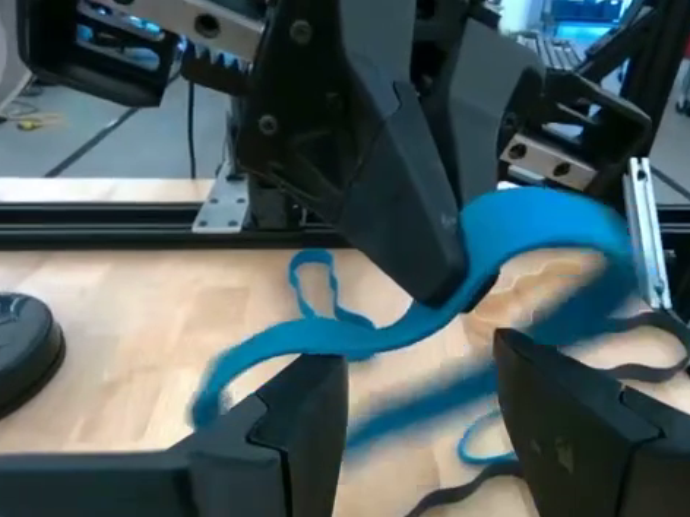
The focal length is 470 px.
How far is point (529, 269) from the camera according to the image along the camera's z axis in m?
0.471

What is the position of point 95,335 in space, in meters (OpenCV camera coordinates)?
(-0.201, 0.062, 0.393)

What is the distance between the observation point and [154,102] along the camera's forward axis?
150mm

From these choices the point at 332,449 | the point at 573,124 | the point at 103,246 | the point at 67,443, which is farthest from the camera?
the point at 103,246

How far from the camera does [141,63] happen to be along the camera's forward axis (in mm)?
145

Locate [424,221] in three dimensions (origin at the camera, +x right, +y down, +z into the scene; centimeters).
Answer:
(1.6, -0.7, 9.2)

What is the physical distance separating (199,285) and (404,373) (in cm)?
21.3

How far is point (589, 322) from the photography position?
0.100 meters

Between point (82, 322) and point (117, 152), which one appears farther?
point (117, 152)

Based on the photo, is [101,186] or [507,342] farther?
[101,186]

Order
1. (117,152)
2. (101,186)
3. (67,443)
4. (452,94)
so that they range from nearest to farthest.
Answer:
(452,94), (67,443), (101,186), (117,152)

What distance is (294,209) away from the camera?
0.508m

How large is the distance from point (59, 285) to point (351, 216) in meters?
0.433

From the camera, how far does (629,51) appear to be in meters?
0.404

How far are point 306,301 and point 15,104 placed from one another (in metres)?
4.487

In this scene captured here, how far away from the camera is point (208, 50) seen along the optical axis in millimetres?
135

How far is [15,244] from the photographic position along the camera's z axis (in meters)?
0.496

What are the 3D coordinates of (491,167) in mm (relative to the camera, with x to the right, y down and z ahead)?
(37, -23, 116)

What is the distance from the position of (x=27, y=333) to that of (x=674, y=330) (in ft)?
1.692

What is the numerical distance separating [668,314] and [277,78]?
423 mm

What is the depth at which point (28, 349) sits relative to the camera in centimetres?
34.1

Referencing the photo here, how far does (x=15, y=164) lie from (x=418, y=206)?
3460 mm

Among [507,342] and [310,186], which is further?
[310,186]
